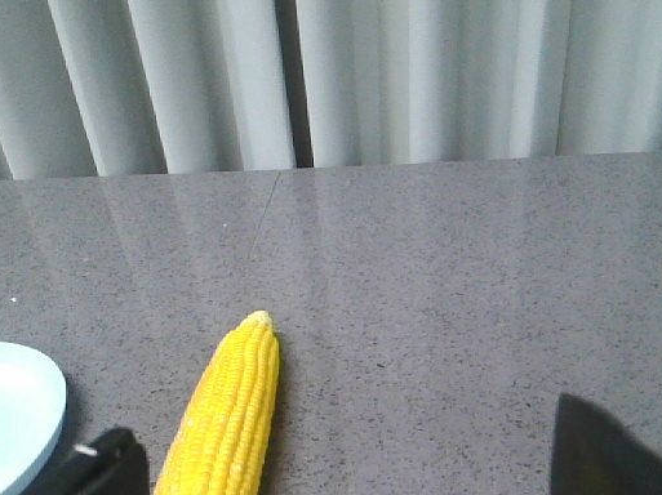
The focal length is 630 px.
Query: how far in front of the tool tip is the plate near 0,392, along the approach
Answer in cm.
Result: 28.8 cm
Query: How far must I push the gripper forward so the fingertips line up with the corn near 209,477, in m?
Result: 0.162 m
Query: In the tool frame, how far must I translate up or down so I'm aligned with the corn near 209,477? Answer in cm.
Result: down 12.2 cm
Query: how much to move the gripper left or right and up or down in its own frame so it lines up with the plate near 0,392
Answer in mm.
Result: left 239 mm / down 146 mm
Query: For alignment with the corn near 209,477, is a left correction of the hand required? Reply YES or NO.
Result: YES
